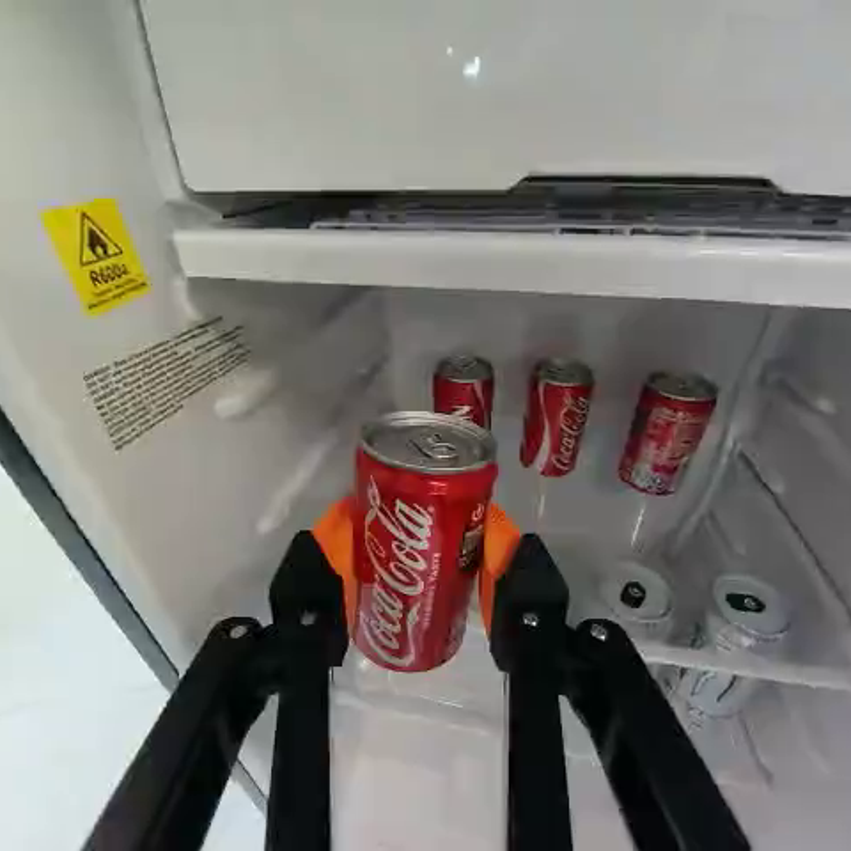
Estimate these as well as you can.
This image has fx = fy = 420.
Operator: How wide should I open the fingers to get around the yellow sticker? No need to be exact.
Robot: 25 mm
Operator: how long is the red drink can seen at (679, 399) actually, not in the image
No need to be exact.
Robot: 108 mm
Operator: From where this photo was taken, how far away is the red drink can seen at (679, 399)? No need to be exact.
Robot: 339 mm
